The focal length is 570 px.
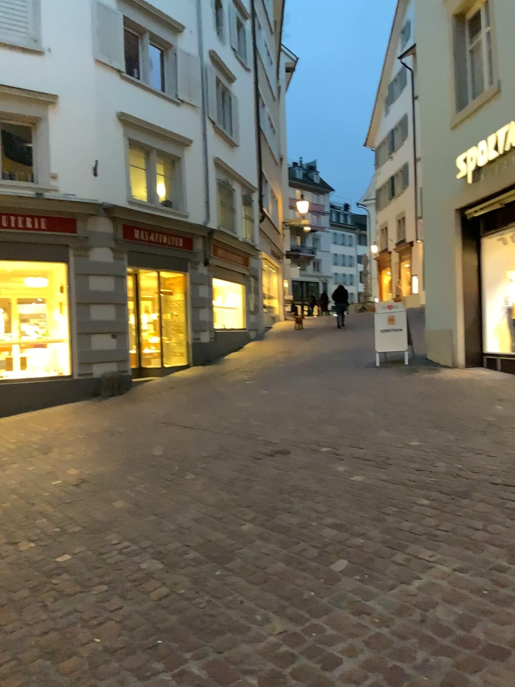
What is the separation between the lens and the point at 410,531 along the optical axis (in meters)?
2.98

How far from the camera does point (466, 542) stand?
9.12ft

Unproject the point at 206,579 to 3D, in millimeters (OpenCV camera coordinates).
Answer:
(-242, 1185, 2770)

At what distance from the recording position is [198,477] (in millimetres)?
4488

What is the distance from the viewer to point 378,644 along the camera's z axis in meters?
2.08

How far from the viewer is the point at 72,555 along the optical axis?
3.29 meters

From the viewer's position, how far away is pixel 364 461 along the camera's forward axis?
4273 mm

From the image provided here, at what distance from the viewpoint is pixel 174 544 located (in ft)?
10.6

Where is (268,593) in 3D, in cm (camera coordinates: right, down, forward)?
(5, 115, 256)

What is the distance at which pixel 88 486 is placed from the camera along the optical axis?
185 inches

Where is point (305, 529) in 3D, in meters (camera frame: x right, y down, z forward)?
(0.28, 1.08, 3.21)

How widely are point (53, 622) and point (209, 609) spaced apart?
73cm

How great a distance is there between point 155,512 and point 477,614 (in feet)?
7.37

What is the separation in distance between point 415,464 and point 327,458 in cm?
71

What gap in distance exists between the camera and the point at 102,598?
8.96ft
